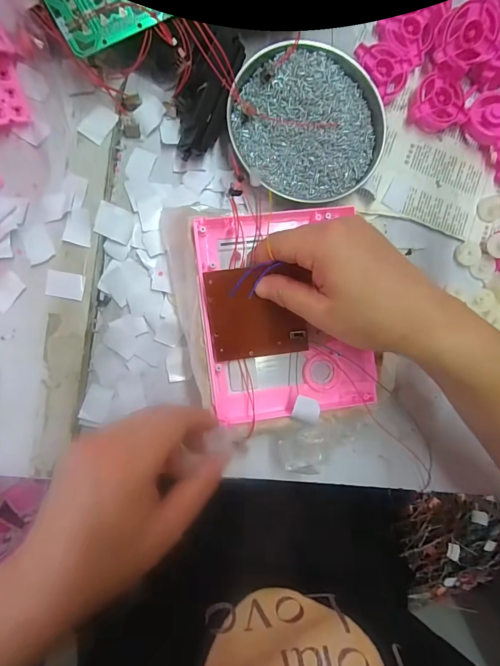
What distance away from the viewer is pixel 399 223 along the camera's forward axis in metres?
0.338

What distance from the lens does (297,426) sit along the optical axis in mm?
290

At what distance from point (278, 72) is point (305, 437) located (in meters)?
0.310

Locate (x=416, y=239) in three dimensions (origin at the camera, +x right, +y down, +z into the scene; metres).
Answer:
(0.160, -0.090, 0.340)

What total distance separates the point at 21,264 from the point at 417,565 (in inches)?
30.26

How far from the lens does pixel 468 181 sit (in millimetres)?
347

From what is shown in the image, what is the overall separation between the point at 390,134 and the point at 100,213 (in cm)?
27.5

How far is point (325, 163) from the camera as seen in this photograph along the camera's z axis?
31.1 centimetres

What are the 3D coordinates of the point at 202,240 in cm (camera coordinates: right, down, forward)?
(-3.8, -7.3, 28.1)

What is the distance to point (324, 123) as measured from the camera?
1.007ft

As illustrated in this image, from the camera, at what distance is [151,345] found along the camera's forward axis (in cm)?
30.8

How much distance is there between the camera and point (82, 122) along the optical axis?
0.949 ft

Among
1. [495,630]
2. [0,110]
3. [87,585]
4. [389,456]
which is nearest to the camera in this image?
[87,585]

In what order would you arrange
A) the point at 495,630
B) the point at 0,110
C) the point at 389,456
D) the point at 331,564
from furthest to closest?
the point at 495,630 → the point at 331,564 → the point at 389,456 → the point at 0,110

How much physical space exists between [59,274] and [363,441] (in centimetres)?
30.6

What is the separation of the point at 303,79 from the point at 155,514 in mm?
347

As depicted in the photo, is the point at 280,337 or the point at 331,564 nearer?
the point at 280,337

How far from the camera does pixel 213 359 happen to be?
277 millimetres

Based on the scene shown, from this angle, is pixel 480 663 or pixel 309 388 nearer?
pixel 309 388

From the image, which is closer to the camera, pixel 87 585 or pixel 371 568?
pixel 87 585

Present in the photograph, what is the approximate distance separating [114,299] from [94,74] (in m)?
0.176

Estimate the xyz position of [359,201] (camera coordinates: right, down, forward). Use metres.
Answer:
(0.101, -0.122, 0.328)

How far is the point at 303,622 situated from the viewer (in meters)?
0.220
